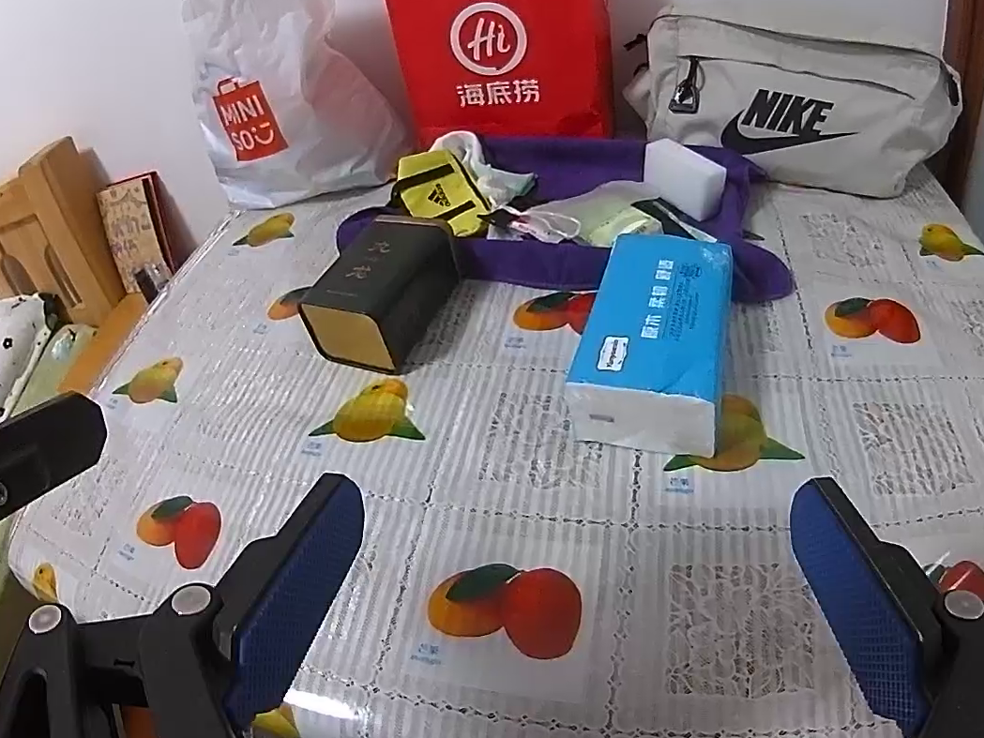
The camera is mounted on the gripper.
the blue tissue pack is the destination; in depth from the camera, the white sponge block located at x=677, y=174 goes closer
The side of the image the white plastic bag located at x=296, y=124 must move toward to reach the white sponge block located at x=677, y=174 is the right.
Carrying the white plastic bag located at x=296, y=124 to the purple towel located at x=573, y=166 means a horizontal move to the right in the frame.
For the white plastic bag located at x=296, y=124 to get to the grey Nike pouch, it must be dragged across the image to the right.
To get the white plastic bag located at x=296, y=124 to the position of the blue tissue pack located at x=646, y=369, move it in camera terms 34.3 centimeters right, 24.2 centimeters down and 21.9 centimeters back.
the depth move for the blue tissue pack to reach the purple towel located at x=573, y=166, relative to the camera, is farther
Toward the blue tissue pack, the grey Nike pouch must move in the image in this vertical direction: down.
